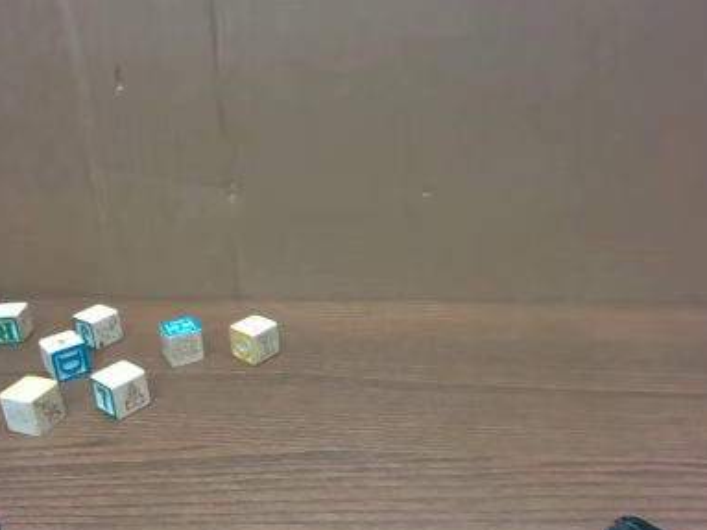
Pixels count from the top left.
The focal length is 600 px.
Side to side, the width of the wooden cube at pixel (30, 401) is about 4.1 cm.
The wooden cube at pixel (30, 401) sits 42.8 cm from the camera.
